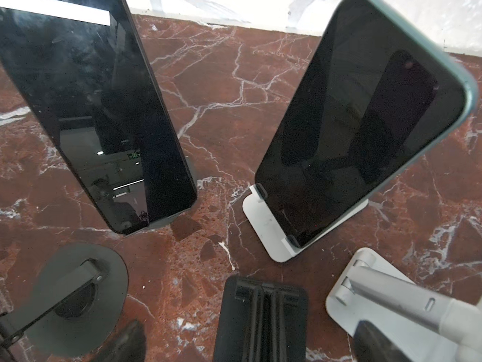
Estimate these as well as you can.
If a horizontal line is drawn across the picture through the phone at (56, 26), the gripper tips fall below it.
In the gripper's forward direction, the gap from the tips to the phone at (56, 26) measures 0.09 metres.
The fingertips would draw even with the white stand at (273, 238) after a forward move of 0.12 metres.
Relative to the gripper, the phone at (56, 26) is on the left.
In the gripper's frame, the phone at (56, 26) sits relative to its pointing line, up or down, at 0.10 metres up.
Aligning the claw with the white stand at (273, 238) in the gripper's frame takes 0.02 metres to the right and 0.05 metres down.
